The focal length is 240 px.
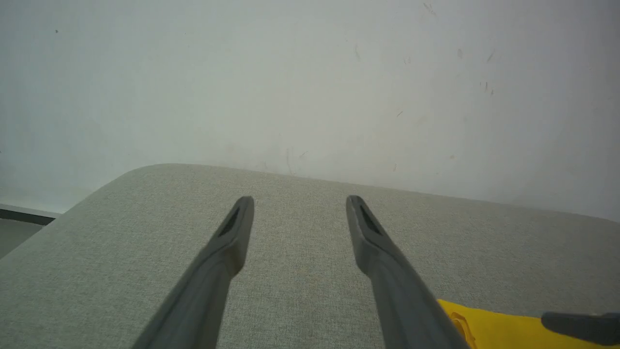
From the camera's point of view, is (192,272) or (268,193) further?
(268,193)

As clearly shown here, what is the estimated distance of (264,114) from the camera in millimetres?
549

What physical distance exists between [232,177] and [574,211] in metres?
0.866

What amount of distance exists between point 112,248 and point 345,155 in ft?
1.511

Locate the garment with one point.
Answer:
(493,331)

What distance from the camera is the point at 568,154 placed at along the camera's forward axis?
0.529m

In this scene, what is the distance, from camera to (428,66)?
1.541 feet

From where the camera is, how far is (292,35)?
0.465 m

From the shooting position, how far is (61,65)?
0.532 m

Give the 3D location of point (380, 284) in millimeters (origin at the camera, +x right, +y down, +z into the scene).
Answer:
(20, 33, 67)

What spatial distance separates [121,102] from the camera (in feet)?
1.854

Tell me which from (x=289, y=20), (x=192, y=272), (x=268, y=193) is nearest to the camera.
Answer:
(x=192, y=272)

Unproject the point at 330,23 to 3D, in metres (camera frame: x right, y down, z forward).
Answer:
(0.042, -0.275, 0.450)

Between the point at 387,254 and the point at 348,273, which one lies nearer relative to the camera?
the point at 387,254

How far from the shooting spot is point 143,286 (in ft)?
0.710

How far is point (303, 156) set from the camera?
59.2 centimetres

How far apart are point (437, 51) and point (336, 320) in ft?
1.617

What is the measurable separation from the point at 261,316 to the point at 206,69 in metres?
0.495
